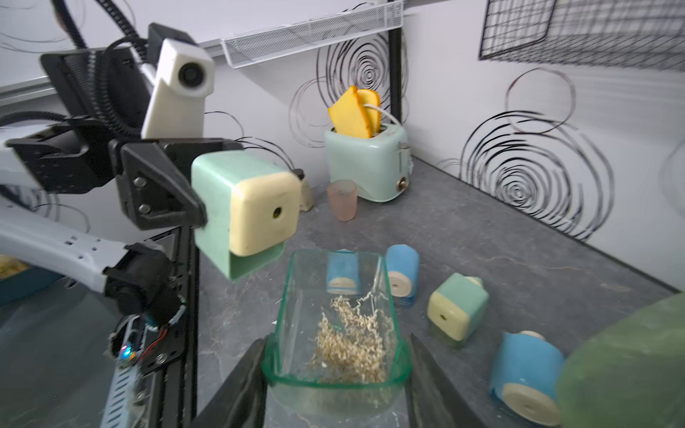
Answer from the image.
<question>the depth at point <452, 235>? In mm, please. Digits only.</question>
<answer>522</answer>
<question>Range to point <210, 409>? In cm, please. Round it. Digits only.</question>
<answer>6</answer>
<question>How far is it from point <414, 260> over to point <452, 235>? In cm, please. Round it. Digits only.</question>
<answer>18</answer>
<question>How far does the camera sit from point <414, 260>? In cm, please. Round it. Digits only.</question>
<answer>39</answer>
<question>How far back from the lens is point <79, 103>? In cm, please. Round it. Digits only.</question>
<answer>22</answer>
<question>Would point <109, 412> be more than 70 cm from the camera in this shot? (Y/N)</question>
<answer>N.</answer>
